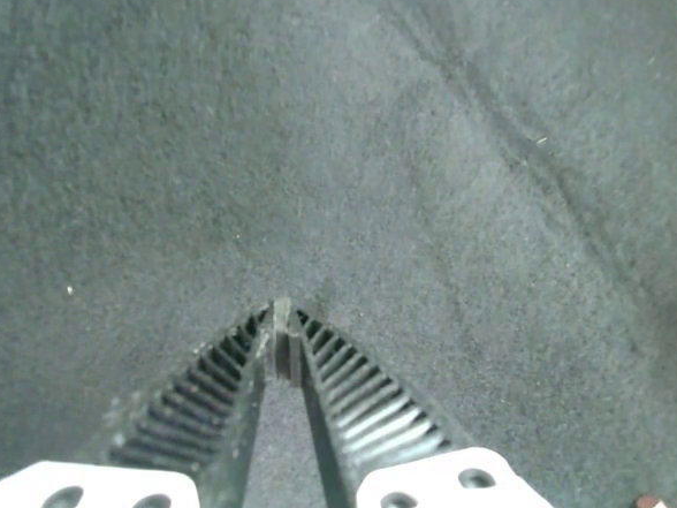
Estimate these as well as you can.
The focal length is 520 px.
Now find how far the surface at column 431, row 448 is from the surface at column 363, row 58.
Options: 204 mm | 49 mm | 414 mm | 100 mm
100 mm
the depth at the surface at column 458, row 134?
Options: 394 mm | 91 mm | 148 mm | 241 mm
148 mm
What distance separates the surface at column 363, row 58 from the camera?
Options: 250 mm | 140 mm | 445 mm
140 mm
From where this photo was taken, how far away is the surface at column 449, row 488?
Options: 45 mm | 76 mm
76 mm
How far away from the viewer does the surface at column 466, row 119 sit?
Options: 49 mm | 85 mm | 258 mm | 148 mm
148 mm
Let me know the depth of the surface at column 432, row 148.
Options: 147 mm | 578 mm | 1148 mm | 291 mm
147 mm
I want to know how far the surface at column 401, row 441 is from the camera.
Options: 87 mm | 47 mm
87 mm
